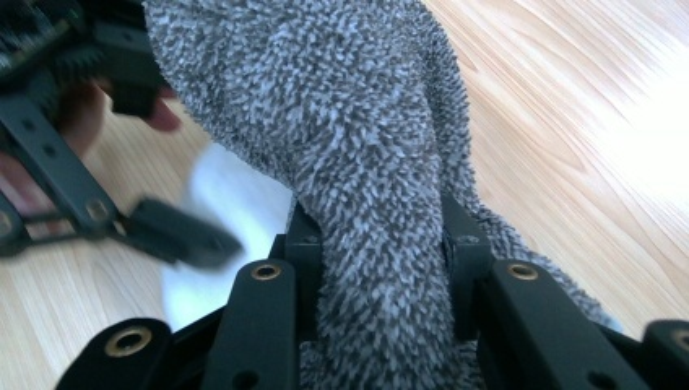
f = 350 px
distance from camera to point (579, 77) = 247 mm
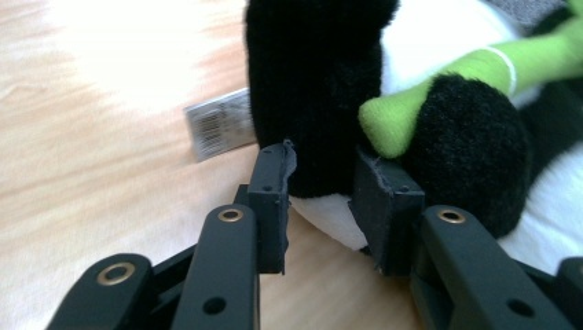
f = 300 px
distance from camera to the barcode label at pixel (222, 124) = 171 mm
